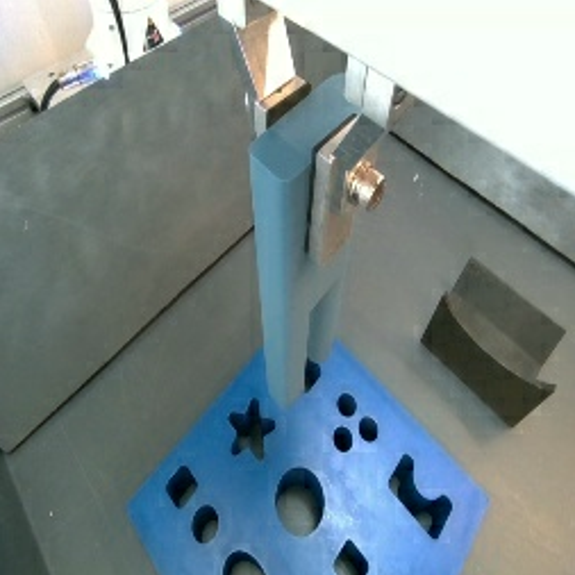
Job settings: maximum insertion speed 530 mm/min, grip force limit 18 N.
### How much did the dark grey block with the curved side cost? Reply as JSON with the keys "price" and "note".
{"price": null, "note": "The price can't be told from the photo."}

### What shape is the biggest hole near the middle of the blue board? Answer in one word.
Round

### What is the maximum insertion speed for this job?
The maximum insertion speed is 530 mm/min.

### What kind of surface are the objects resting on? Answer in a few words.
A flat grey surface

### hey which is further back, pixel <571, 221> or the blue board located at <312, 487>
Pixel <571, 221> is deeper.

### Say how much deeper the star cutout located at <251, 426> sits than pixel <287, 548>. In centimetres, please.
Roughly 8.4 cm farther from the camera.

